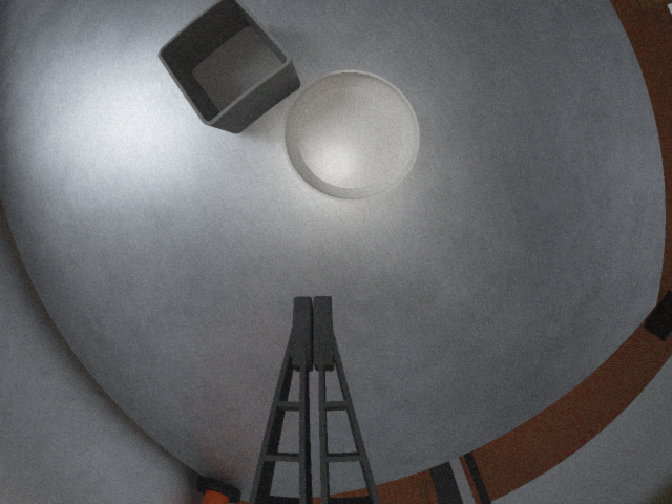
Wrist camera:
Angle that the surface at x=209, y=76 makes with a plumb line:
90 degrees
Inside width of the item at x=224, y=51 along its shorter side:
0.057 m
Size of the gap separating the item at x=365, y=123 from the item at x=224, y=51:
0.007 m
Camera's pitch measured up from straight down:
17 degrees
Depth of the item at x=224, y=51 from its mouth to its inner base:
0.045 m
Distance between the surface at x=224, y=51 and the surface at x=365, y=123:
0.123 m
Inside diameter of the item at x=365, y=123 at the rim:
0.087 m
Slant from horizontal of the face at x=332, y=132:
0 degrees
